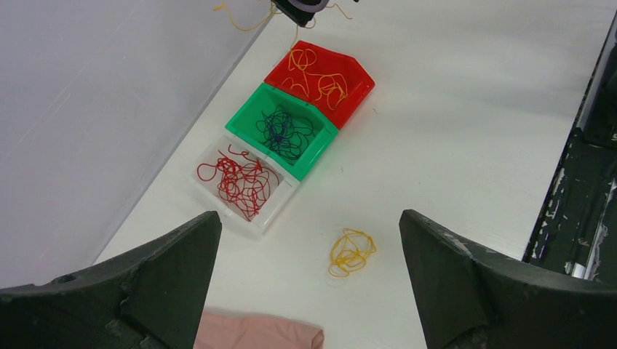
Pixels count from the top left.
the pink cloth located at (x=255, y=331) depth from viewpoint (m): 0.490
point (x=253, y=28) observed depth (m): 0.831
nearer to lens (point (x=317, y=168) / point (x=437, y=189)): point (x=437, y=189)
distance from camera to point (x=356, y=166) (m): 0.574
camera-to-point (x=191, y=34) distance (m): 0.692
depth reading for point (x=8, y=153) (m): 0.503
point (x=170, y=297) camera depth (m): 0.096
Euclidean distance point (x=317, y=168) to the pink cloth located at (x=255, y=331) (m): 0.296
